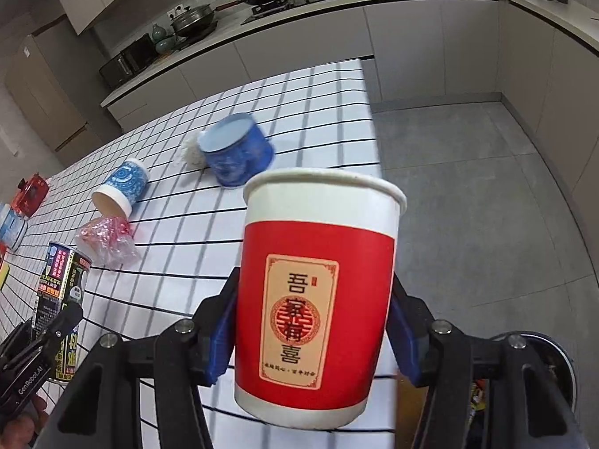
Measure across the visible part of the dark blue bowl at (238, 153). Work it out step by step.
Real size ≈ 7.0 cm
Opposite edges: (209, 167), (262, 131)
Size in the image = √((262 − 209)² + (167 − 131)²) = 64 px
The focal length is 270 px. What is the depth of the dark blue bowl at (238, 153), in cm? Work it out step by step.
Distance = focal length × real size / size in the image = 270 × 7.0 / 64 = 29.5 cm
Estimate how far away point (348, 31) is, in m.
1.281
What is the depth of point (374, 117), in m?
1.713
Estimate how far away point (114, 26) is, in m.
1.581
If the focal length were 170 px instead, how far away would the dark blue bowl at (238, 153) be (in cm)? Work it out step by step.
Distance = focal length × real size / size in the image = 170 × 7.0 / 64 = 18.6 cm
